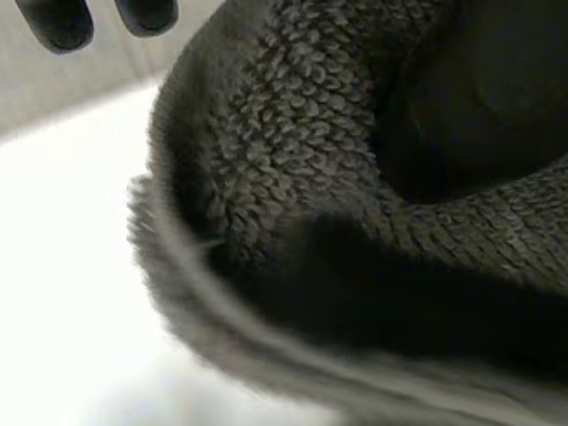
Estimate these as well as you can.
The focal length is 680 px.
depth gap pixel column 21, row 108 vs pixel column 14, row 291 - 0.256 m
3D distance between pixel column 21, row 108 and pixel column 101, row 161 - 0.165 m
spatial distance pixel column 44, row 271 to pixel column 14, row 291 - 0.020 m
pixel column 44, row 271 camera distance - 0.414 m
pixel column 111, row 89 depth estimate - 0.691 m
pixel column 37, row 213 z distance from camera - 0.488 m
pixel column 78, row 208 depth (from camera) - 0.477 m
straight-line distance pixel column 37, row 213 to pixel column 78, row 208 - 0.033 m
